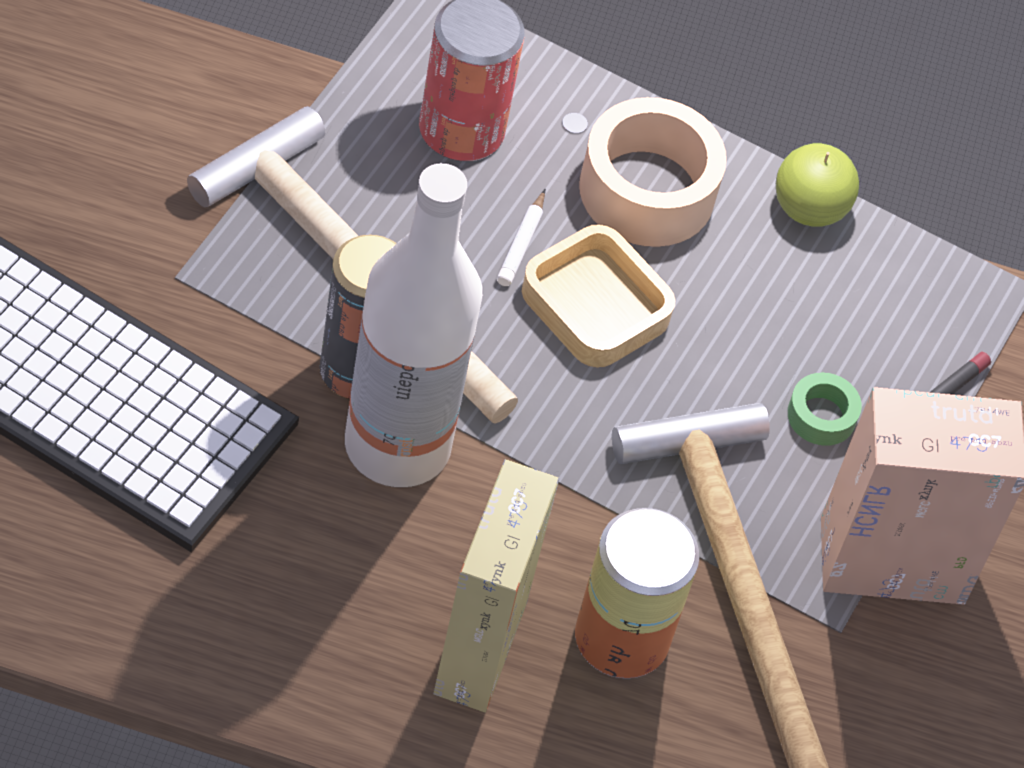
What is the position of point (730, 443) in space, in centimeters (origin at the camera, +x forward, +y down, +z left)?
(217.3, 4.2, -15.6)

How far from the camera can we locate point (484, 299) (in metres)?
2.232

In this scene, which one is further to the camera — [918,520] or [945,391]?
[945,391]

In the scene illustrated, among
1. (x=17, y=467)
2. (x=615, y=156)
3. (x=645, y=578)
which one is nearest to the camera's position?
(x=645, y=578)

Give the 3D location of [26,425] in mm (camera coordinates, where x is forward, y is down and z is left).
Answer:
(2107, 29, 336)

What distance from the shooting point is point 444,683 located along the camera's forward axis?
6.662ft

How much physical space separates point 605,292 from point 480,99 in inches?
6.65

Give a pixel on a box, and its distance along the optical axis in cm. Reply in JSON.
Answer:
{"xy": [922, 495], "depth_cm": 202.0}

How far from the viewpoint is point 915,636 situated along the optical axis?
6.956ft

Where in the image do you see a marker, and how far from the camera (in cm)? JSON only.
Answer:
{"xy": [521, 241], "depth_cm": 225.2}

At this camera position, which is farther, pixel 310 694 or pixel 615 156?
pixel 615 156

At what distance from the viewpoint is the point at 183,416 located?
2125 millimetres

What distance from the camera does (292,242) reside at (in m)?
2.239

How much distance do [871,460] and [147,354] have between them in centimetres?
51.9

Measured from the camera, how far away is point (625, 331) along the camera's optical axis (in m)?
2.203

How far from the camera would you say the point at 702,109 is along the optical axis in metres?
3.462

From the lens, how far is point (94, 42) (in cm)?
232.2

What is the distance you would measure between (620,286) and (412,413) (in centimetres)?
26.1

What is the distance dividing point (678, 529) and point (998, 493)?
214 millimetres
